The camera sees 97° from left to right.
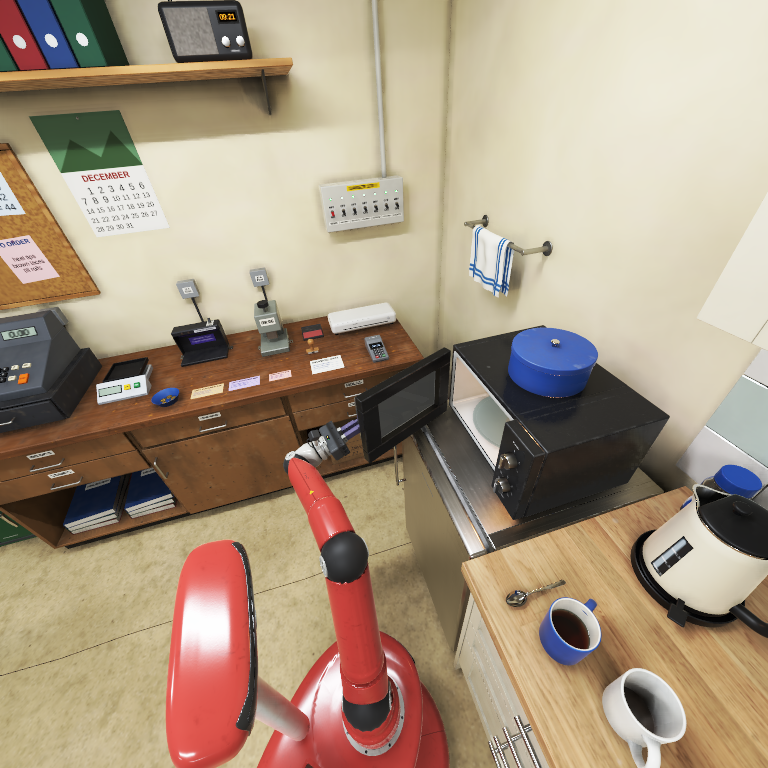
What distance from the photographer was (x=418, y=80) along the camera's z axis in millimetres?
1492

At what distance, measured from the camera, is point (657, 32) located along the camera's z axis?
72.1 cm

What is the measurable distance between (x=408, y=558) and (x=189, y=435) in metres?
1.18

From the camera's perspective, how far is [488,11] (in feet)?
3.89

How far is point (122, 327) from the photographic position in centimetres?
174.9

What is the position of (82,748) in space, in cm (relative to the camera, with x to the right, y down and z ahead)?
(-107.7, 130.2, 121.6)

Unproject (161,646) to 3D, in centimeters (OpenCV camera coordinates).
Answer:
(-94.1, 111.1, 144.0)

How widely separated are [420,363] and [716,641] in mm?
821

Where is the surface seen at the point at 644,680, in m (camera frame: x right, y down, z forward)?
(0.413, 0.470, 0.539)

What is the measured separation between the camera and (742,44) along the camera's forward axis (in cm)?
60.2

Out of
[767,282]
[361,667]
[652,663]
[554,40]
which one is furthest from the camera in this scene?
[554,40]

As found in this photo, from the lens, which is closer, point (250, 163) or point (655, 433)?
point (655, 433)

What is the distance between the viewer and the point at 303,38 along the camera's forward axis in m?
1.32

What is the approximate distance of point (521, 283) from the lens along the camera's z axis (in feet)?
4.42

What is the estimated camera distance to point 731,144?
0.65 metres

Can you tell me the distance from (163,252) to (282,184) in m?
0.65

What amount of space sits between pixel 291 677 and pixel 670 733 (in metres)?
1.31

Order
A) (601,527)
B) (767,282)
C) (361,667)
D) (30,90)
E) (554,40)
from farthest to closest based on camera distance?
(30,90)
(554,40)
(601,527)
(361,667)
(767,282)

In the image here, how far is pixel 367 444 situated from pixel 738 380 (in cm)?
85.8

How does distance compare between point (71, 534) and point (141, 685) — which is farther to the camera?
point (71, 534)

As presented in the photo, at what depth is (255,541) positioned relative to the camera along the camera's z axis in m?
1.77

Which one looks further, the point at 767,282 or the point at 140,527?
the point at 140,527

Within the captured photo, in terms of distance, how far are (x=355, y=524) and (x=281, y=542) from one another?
1.275 ft
